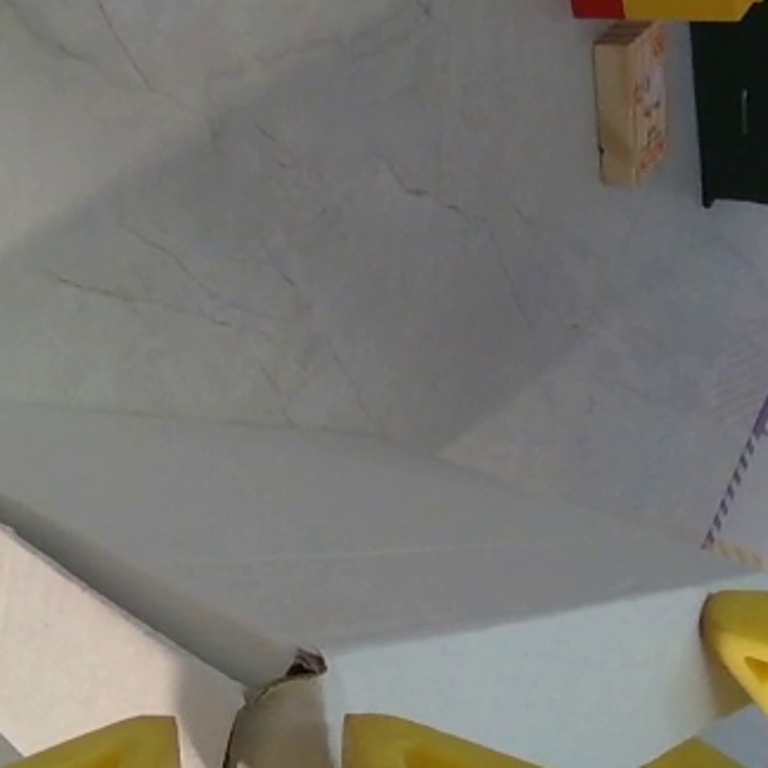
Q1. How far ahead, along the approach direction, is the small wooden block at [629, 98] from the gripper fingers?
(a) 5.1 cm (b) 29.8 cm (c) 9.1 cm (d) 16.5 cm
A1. b

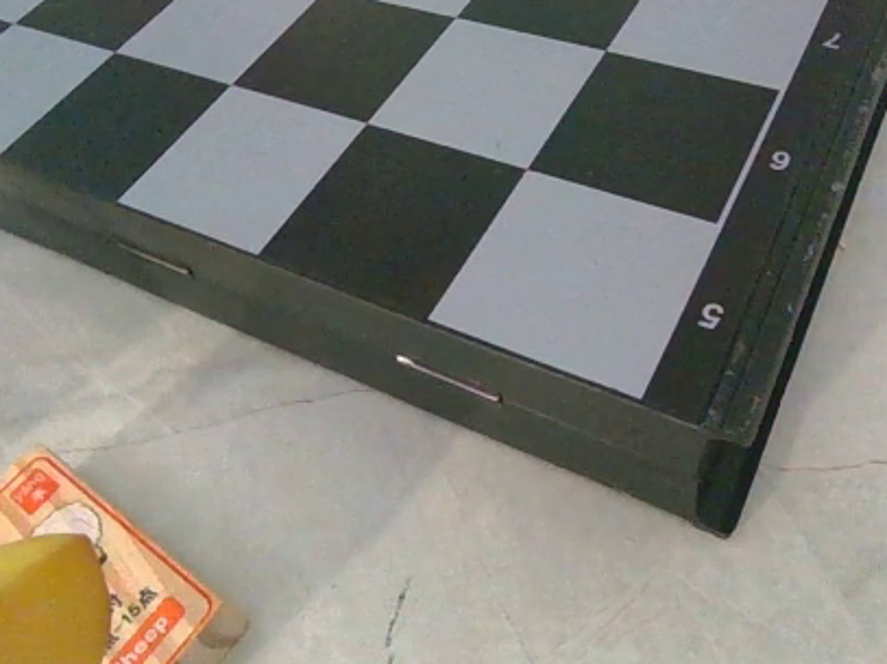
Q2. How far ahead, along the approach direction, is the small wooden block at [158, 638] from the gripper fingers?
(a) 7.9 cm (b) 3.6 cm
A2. b

